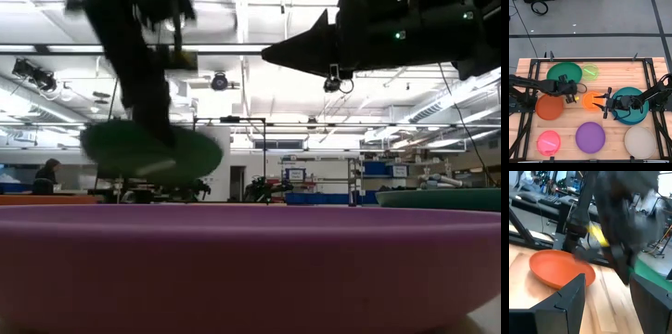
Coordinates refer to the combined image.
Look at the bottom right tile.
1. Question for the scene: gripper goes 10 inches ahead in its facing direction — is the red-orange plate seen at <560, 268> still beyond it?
yes
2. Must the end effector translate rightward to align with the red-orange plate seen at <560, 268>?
no
